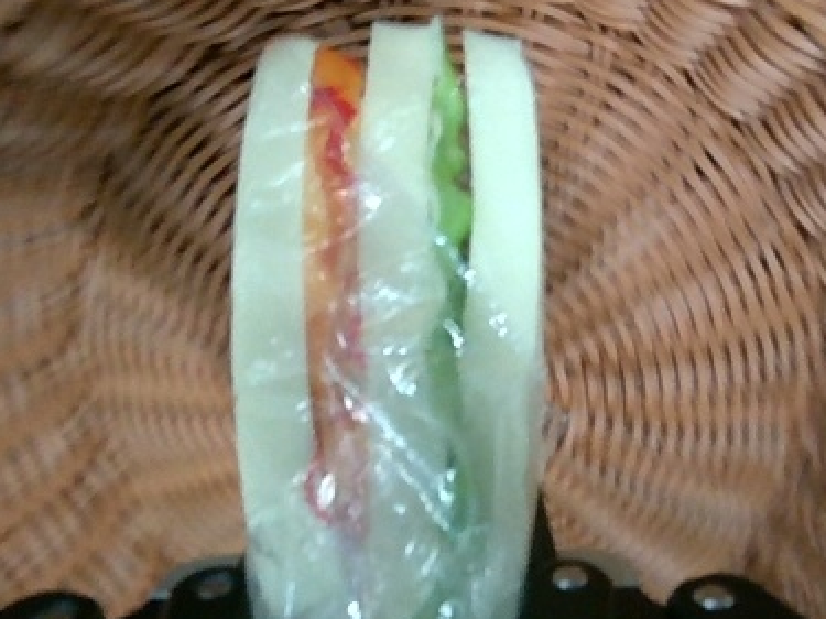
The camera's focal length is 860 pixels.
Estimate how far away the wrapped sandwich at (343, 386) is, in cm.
12.6
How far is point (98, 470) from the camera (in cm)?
25.6
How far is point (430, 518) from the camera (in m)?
0.124
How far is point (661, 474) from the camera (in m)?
0.258
